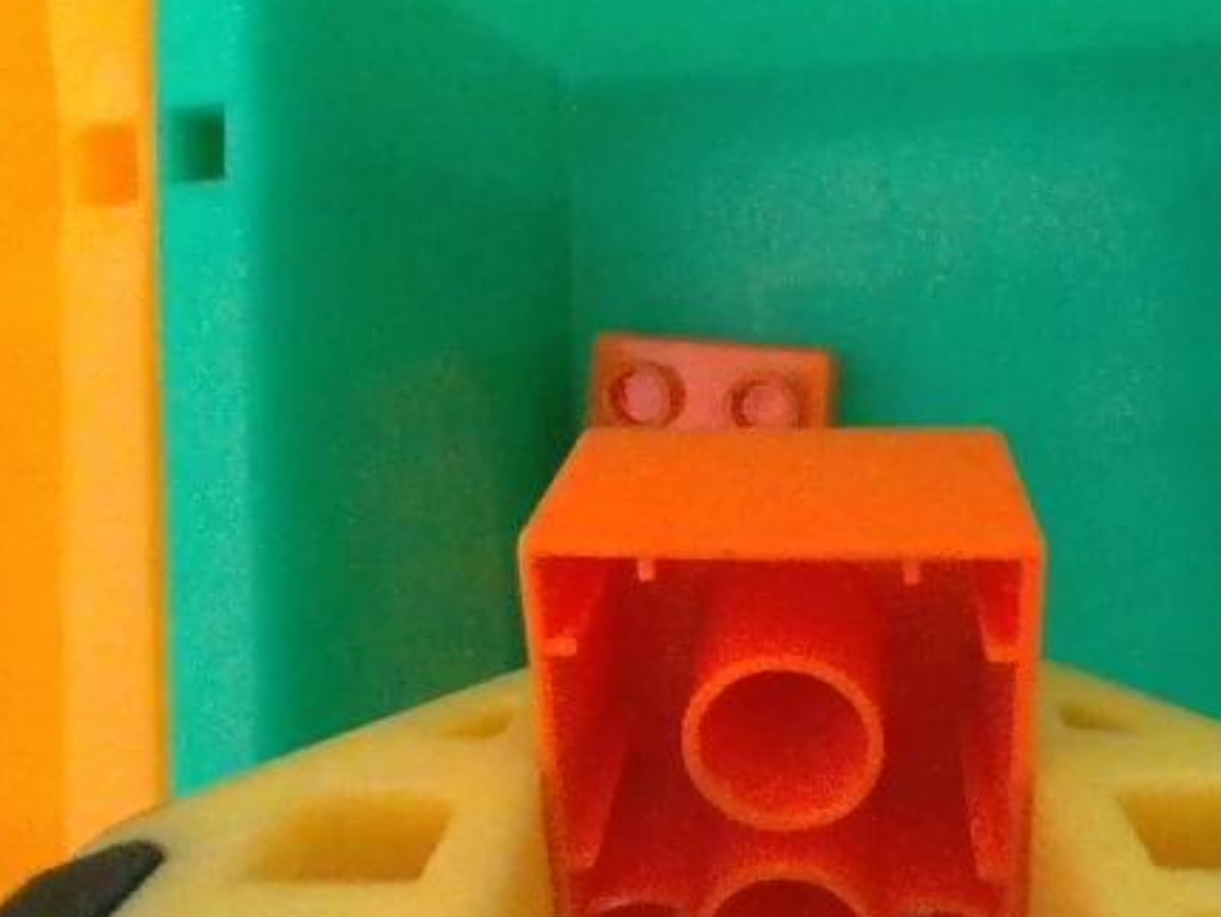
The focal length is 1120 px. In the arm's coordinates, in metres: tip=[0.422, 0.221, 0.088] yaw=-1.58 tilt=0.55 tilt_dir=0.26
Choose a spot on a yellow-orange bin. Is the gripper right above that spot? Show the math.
Yellow-orange bin: pixel (15, 427)
Where the gripper would land: (785, 722)
Offset right in the picture ~ -0.139 m
Offset up in the picture ~ 0.022 m
Picture right, in the arm's axes = (cos(yaw), sin(yaw)) = (cos(-1.58), sin(-1.58)) = (-0.009, -1.000)
Picture up, in the arm's axes = (-sin(yaw), cos(yaw)) = (1.000, -0.009)
Move = offset right * picture right + offset up * picture up = -0.139 * (-0.009, -1.000) + 0.022 * (1.000, -0.009) = (0.023, 0.139) m
New position = tip + move = (0.422, 0.221) + (0.023, 0.139) = (0.445, 0.360) m
Distance to move = sqrt(0.023**2 + 0.139**2) = 0.141 m
Lined up (within 0.02 m)? 0.141 >= 0.02, so no
